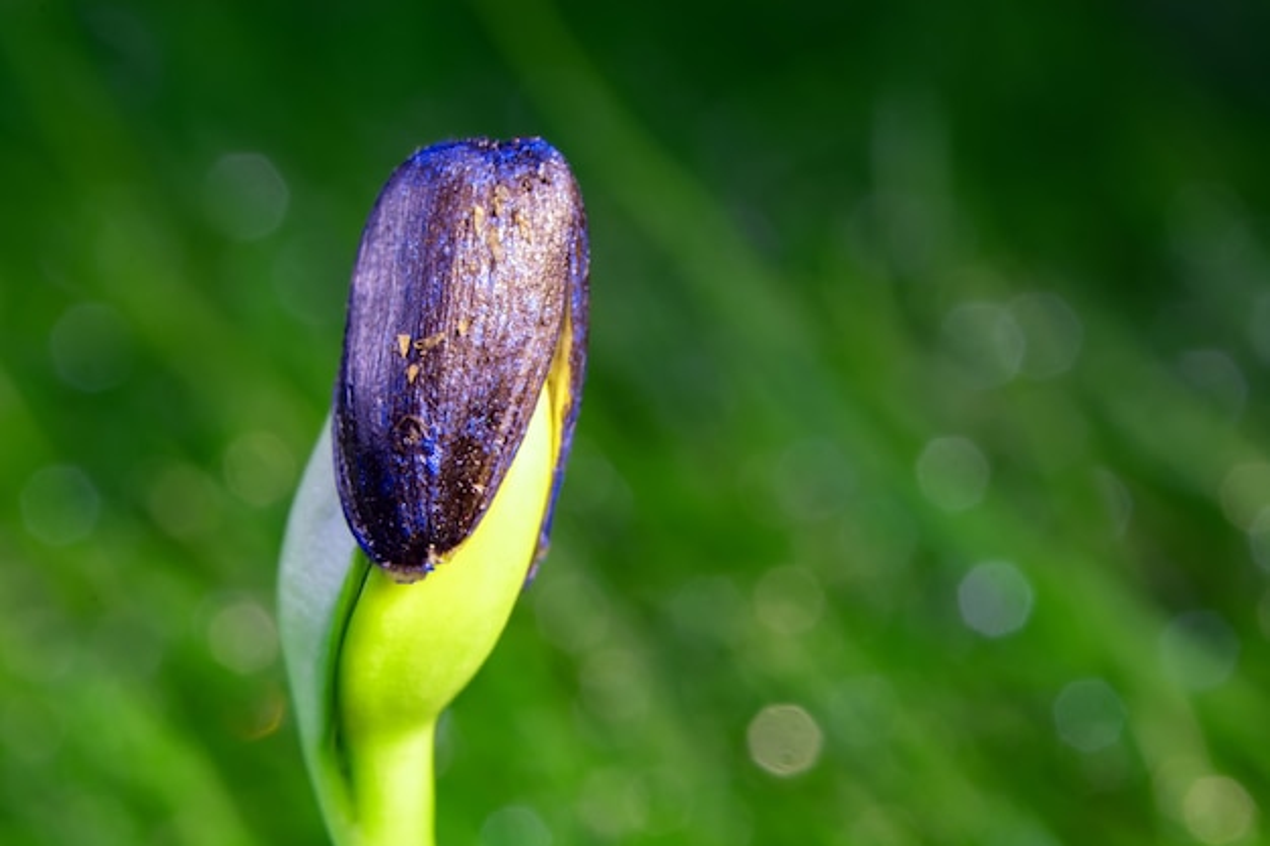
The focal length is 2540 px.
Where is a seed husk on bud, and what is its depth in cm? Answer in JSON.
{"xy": [459, 345], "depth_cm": 6.5}
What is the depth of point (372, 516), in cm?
6.5
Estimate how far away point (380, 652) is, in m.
0.067
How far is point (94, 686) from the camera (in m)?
0.095
